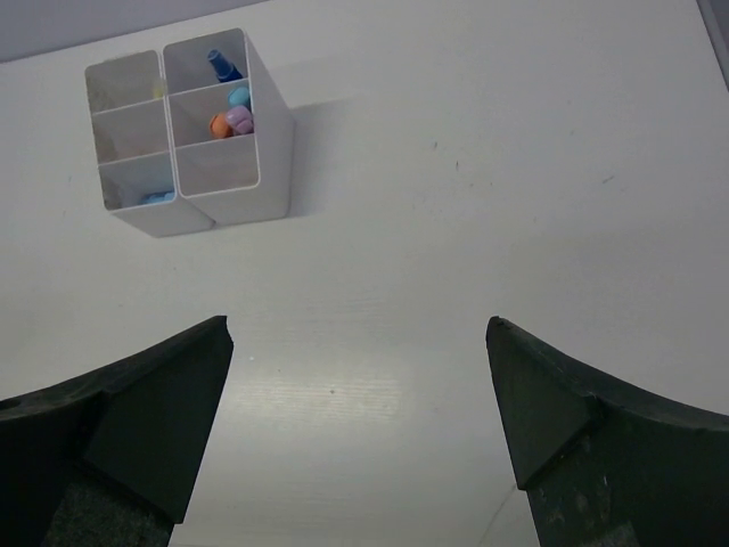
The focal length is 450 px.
### What is the distance between the camera and the surface at column 418, row 527, in millimeters? A rough figure will do.
About 369 millimeters from the camera.

### What's the length of the vector from the surface at column 273, row 50 to the surface at column 153, row 519, in millimeters? A rough figure will do.
Around 624 millimeters.

### Please estimate how far the surface at column 294, row 80 lies from the surface at column 418, row 527. Answer in millimeters. A rough figure will do.
Around 524 millimeters, point to point.

### whether the surface at column 122, row 78 is farther from the viewer than the surface at column 273, row 50
No

### Measured from the camera, is the surface at column 153, row 519 farther than the surface at column 486, row 37?
No

